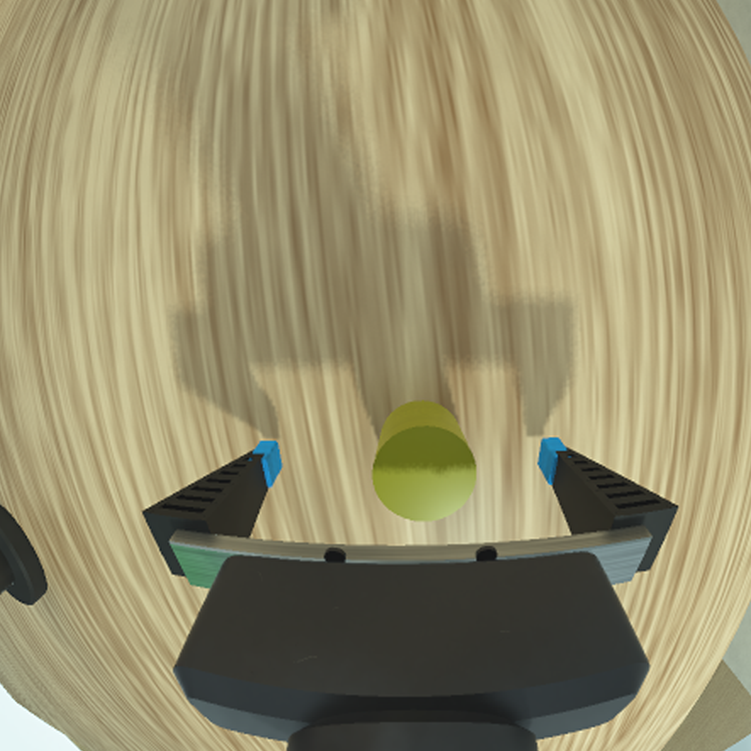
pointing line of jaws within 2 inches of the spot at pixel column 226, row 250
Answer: No
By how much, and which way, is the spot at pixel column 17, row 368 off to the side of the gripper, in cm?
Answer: 24.2 centimeters to the left or so.
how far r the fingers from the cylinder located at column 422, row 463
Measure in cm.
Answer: Estimated at 2.5 centimeters.
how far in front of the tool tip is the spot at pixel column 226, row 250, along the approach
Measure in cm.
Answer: Close to 2.7 centimeters.
